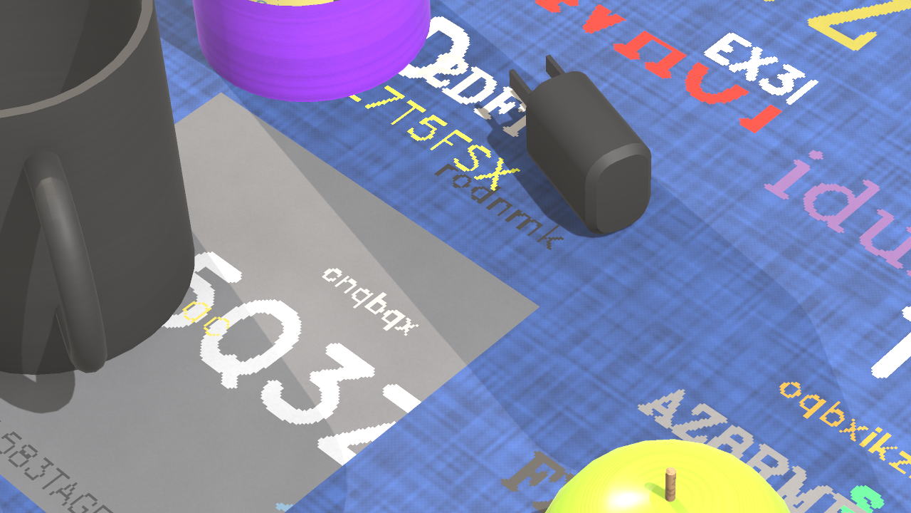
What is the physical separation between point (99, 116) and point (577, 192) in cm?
15.2

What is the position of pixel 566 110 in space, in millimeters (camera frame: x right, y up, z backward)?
(33, 43, -784)

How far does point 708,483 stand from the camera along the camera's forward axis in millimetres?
648

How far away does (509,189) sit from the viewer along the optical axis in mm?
809

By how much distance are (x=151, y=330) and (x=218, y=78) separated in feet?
0.36

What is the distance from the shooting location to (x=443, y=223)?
800mm

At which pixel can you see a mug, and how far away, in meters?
(87,182), 0.719 meters

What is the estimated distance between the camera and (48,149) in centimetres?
70.4

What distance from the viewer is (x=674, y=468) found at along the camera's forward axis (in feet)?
2.09

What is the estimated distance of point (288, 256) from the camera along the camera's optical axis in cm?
79.4

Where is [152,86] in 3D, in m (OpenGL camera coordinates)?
(-0.083, 0.046, -0.726)

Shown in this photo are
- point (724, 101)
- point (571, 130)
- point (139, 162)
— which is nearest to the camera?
point (139, 162)

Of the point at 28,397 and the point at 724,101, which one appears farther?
the point at 724,101

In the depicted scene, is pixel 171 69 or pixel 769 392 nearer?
pixel 769 392

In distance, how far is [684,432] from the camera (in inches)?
29.15

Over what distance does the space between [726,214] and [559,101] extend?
2.42 inches

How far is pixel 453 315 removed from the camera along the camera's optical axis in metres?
0.77

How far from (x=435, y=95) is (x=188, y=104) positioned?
7.8 centimetres
